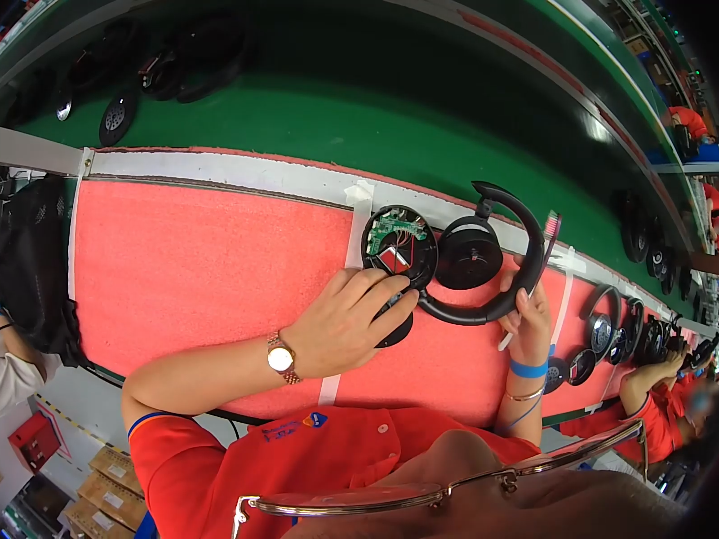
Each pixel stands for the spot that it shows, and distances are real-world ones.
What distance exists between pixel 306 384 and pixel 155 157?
0.34 meters

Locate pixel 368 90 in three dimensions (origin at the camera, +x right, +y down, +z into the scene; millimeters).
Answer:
(15, -223, 291)

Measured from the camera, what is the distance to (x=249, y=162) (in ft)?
0.89

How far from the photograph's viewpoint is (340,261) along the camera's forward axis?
28.9 cm

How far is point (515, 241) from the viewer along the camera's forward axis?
33.3cm

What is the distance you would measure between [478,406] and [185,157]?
521 millimetres

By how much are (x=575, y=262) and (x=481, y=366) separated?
0.25 metres

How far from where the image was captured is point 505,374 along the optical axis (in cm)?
35.4

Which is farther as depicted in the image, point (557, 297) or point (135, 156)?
point (557, 297)

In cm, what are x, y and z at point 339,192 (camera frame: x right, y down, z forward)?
(-2.1, -8.4, 29.1)

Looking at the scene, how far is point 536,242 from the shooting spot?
24.7cm

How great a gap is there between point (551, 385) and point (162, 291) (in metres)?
0.60

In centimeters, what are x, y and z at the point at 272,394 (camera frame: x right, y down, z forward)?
(-10.3, 15.2, 29.7)

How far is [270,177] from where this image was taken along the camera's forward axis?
0.28m

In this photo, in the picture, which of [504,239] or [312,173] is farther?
[504,239]

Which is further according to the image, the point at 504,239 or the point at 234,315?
the point at 504,239

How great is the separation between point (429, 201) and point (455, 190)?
3.9 centimetres

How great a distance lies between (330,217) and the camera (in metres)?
0.28

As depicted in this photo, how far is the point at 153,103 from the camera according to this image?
226 mm

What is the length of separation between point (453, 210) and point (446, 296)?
10.3cm

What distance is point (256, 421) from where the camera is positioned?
30.2 centimetres
